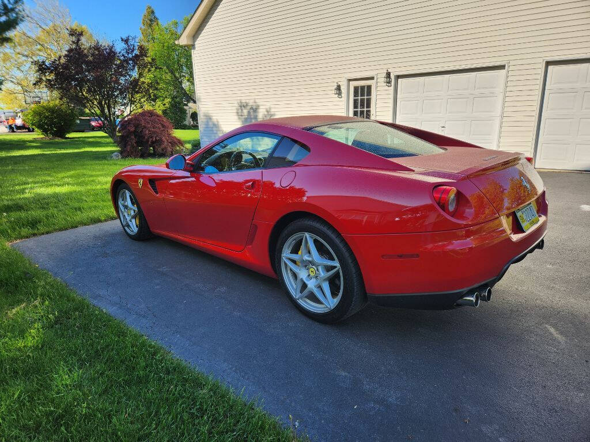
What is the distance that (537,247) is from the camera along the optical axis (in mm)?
2615

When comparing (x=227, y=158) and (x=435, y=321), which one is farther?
(x=227, y=158)

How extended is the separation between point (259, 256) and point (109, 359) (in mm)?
1208

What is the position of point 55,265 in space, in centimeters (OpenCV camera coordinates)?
(-238, 44, 380)

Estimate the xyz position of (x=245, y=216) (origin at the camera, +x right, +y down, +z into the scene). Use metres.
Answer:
(-0.38, -0.04, 2.93)

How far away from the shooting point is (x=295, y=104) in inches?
508

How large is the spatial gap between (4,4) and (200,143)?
42.0 feet

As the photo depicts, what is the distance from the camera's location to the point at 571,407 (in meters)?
1.81

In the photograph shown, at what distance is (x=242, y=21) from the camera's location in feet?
44.4

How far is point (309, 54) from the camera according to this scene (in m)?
12.1

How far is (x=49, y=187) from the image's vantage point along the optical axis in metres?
7.62

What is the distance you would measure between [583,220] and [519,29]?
228 inches

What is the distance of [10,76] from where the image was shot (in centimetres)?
2823

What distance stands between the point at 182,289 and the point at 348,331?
1.47 metres

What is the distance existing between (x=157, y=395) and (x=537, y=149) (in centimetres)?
970

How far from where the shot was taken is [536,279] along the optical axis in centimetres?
320

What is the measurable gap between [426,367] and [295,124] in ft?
6.26

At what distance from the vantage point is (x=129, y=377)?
2.03 m

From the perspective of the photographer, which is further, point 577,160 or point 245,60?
point 245,60

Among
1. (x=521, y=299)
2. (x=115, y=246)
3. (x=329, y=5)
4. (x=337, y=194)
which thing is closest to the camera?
(x=337, y=194)

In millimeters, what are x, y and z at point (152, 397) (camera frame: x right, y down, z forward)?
(-695, 863, 1869)

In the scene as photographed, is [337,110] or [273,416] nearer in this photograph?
[273,416]

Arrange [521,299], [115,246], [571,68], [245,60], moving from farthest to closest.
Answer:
[245,60], [571,68], [115,246], [521,299]
